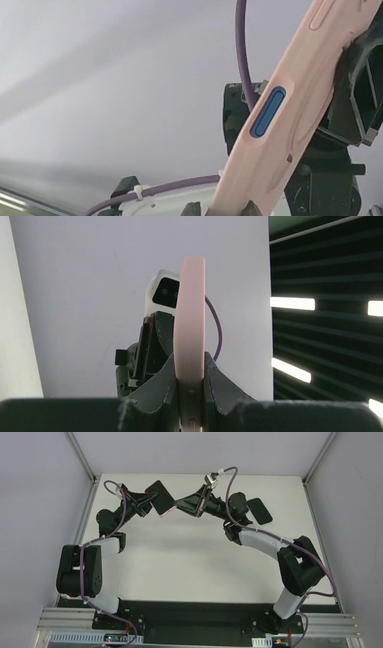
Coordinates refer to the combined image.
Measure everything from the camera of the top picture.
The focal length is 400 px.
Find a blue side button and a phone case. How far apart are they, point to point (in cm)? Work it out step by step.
Blue side button: pixel (268, 110), depth: about 14.1 cm
Phone case: pixel (307, 87), depth: about 15.1 cm
Difference in the image plane: about 1.9 cm
Depth difference = 15.1 - 14.1 = 1.0 cm
Total distance = sqrt(difference in the image plane^2 + depth difference^2) = sqrt(1.9^2 + 1.0^2) = 2.1 cm
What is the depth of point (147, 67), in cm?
67.8
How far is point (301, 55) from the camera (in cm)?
14.5
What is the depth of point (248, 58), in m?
0.649
